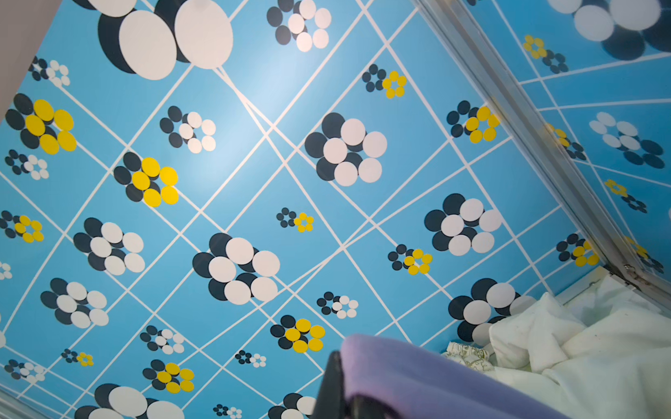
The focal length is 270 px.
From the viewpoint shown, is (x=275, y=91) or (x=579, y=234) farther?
(x=579, y=234)

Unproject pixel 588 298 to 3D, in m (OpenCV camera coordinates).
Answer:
(0.438, 0.146, 0.462)

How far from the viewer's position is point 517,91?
39.9 cm

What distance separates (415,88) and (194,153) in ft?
1.299

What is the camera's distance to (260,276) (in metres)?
0.559

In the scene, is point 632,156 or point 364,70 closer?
point 632,156

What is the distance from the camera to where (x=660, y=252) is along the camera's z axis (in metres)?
0.408

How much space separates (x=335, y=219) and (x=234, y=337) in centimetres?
34.8

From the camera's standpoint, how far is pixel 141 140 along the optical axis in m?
0.484

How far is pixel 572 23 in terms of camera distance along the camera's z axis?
259mm

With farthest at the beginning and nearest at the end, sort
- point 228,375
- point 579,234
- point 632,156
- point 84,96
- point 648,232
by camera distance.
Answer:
point 228,375, point 579,234, point 84,96, point 648,232, point 632,156

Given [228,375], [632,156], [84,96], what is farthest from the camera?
[228,375]

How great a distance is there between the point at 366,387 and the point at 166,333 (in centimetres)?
69.4

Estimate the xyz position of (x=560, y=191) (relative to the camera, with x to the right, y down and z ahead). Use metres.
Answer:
(0.393, -0.029, 0.466)

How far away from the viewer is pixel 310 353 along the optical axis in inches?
24.07

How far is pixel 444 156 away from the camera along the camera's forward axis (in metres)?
0.470

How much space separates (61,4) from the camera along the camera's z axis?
0.423m

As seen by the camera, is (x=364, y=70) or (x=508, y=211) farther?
(x=508, y=211)

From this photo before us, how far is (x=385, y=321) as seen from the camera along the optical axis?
1.898ft

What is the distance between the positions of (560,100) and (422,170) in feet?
0.665

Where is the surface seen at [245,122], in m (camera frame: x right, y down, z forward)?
(-0.153, -0.139, 0.466)

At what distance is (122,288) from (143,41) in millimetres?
456

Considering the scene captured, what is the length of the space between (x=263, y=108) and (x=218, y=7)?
0.481ft
